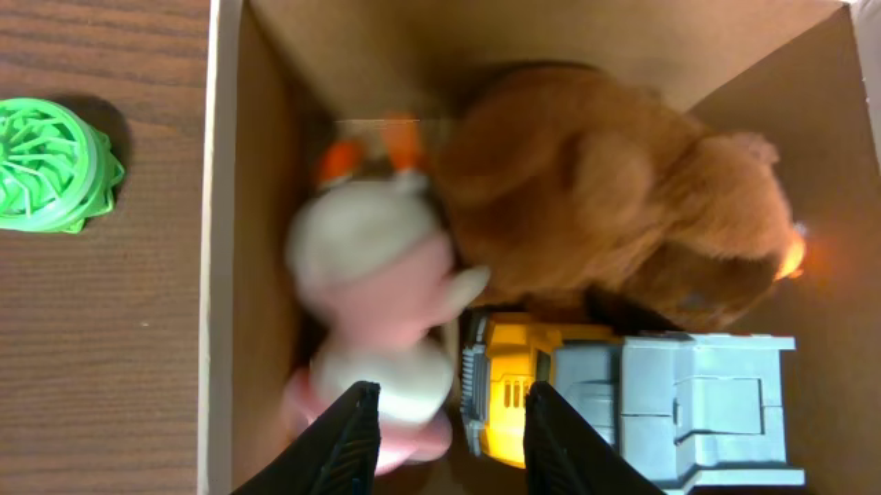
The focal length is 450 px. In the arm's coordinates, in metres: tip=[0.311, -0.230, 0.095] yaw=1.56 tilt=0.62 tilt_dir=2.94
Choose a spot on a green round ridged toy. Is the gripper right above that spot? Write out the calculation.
Green round ridged toy: pixel (62, 172)
Going straight down, the gripper lands at: (420, 374)
Gap right in the image ≈ -0.136 m
Gap up in the image ≈ 0.072 m
Image right, in the arm's axes = (cos(yaw), sin(yaw)) = (cos(1.56), sin(1.56)) = (0.011, 1.000)
Image up, in the arm's axes = (-sin(yaw), cos(yaw)) = (-1.000, 0.011)
Move = gap right · image right + gap up · image up = -0.136 · (0.011, 1.000) + 0.072 · (-1.000, 0.011) = (-0.073, -0.135) m
Goal = tip + move = (0.311, -0.230) + (-0.073, -0.135) = (0.238, -0.365) m
Distance to move = √((-0.073)² + (-0.135)²) = 0.153 m
Lined up (within 0.02 m)? 0.153 ≥ 0.02, so no
